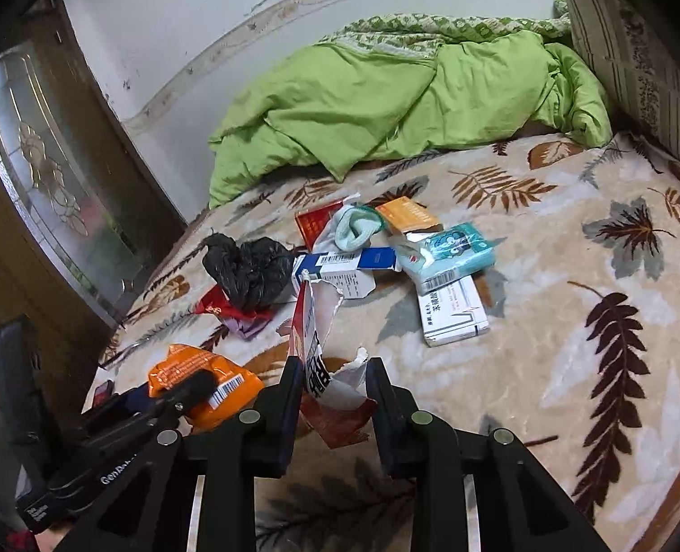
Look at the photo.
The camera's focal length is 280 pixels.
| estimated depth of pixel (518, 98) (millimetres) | 373 |
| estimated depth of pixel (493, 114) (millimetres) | 410 |
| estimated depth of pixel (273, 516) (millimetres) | 129 |
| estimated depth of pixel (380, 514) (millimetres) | 115 |
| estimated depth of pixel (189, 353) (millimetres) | 163 |
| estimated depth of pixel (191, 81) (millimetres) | 736 |
